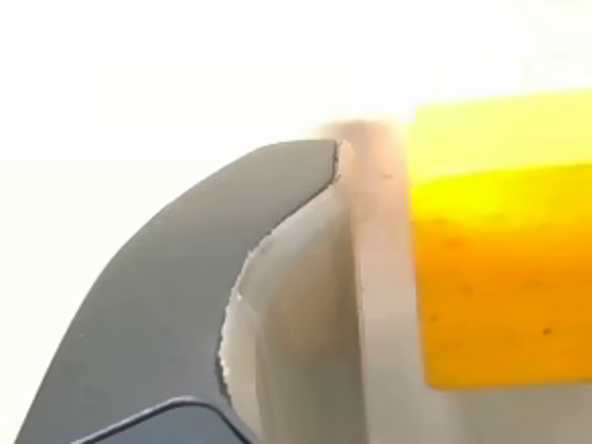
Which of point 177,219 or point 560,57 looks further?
point 560,57

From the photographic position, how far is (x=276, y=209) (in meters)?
0.097

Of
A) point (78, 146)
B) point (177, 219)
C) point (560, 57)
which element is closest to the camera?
point (177, 219)

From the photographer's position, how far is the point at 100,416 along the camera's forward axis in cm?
7.5

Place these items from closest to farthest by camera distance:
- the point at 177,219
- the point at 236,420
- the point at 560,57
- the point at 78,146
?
the point at 236,420, the point at 177,219, the point at 560,57, the point at 78,146

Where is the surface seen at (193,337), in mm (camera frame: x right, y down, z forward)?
(-10, 12, 81)

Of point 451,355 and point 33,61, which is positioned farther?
point 33,61

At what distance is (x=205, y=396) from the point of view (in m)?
0.075

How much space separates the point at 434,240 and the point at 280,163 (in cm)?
2.4

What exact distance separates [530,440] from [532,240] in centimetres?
8.2

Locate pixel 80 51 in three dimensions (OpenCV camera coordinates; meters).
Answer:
(-0.042, -0.033, 0.156)

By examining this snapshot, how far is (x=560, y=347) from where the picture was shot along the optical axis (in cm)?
11.1

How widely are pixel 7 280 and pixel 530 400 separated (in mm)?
118

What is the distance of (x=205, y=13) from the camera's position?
0.149 meters

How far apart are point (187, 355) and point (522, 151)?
57mm

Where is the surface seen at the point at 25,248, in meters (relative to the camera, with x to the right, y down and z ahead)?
(-0.059, 0.006, 0.175)

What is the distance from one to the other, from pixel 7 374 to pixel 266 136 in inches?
3.44

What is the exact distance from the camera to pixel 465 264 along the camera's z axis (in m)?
0.109

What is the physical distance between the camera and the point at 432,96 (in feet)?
0.486

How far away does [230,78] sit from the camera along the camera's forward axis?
0.153m

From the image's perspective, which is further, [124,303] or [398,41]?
[398,41]

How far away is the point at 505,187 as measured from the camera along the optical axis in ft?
0.347
